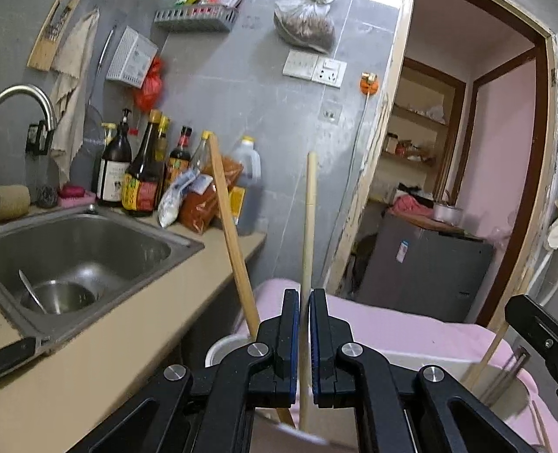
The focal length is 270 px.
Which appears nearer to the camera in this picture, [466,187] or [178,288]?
[178,288]

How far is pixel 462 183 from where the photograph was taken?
1.571 m

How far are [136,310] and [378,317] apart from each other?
37.0cm

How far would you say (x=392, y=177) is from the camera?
1941 millimetres

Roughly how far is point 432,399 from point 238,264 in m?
0.106

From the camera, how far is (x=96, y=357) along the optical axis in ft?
0.618

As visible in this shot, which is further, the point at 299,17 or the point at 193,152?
the point at 193,152

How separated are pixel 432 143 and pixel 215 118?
1856mm

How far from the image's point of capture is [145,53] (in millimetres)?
575

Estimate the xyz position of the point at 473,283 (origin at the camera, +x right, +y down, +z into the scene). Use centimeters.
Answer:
(97.8, 29.0, 106.9)

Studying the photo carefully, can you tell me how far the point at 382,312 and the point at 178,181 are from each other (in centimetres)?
54.3

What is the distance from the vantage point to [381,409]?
0.051m

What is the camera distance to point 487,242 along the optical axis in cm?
106.3

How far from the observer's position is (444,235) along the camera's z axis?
3.387ft

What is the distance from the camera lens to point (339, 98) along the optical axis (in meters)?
0.672

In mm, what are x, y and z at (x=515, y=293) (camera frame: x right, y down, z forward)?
(859, 249, 666)

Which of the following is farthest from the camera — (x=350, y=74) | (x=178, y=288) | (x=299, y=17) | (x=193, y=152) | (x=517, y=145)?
(x=517, y=145)

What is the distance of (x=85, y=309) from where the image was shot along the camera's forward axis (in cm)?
24.3

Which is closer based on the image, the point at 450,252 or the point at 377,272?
the point at 450,252

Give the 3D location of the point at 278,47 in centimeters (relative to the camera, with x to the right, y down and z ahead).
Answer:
(-1.2, -53.0, 66.4)

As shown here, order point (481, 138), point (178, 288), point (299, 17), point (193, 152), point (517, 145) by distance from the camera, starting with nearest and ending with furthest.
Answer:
point (178, 288), point (299, 17), point (193, 152), point (517, 145), point (481, 138)

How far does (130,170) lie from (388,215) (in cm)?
130.7

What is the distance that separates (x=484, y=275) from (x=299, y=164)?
1.128 meters
